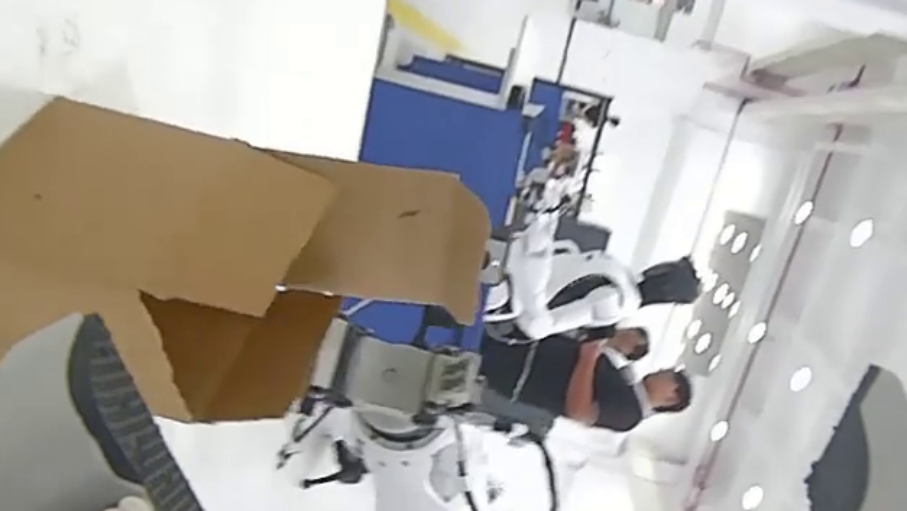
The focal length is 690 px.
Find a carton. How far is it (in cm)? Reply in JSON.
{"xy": [214, 259], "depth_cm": 22.5}
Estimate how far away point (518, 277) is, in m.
2.495
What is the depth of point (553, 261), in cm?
259.4
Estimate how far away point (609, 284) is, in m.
2.563
